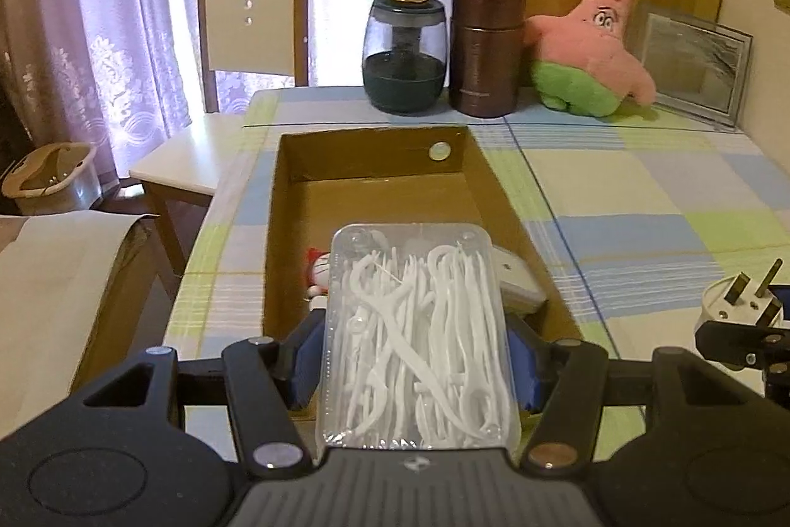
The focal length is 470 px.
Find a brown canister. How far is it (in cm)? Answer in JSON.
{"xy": [487, 49], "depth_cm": 63.0}
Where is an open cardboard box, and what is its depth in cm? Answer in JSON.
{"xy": [366, 159], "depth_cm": 53.0}
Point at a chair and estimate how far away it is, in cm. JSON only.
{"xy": [253, 21], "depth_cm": 120.6}
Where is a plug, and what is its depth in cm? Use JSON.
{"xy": [738, 307], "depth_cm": 18.6}
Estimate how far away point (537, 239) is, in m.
0.478
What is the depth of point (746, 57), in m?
0.636
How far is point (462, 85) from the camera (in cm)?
67.2
